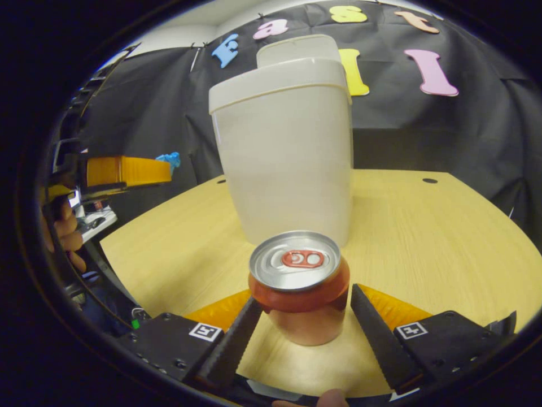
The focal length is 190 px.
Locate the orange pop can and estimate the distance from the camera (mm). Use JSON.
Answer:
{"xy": [300, 288], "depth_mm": 88}

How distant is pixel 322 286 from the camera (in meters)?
0.090

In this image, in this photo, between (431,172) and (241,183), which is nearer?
(241,183)

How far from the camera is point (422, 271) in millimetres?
154

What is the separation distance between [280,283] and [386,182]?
53.2 centimetres

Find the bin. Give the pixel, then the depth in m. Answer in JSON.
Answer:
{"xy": [288, 153], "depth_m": 0.221}

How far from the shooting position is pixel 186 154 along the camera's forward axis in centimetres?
107.8

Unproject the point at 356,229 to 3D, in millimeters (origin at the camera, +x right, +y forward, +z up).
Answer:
(152, 291, -53)

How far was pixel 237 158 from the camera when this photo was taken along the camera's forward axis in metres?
0.262

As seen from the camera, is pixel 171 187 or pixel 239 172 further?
pixel 171 187

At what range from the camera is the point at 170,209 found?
64.4 cm

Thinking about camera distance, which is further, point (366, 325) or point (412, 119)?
point (412, 119)

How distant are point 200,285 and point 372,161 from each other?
70.5 centimetres

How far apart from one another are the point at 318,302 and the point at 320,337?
0.064 meters

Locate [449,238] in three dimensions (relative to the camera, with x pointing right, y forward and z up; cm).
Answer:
(29.1, 17.9, -6.5)

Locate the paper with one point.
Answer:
(171, 160)

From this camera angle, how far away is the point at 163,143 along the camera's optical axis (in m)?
0.964

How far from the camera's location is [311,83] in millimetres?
164

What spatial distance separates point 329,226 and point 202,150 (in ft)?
3.461

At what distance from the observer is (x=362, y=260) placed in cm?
21.6
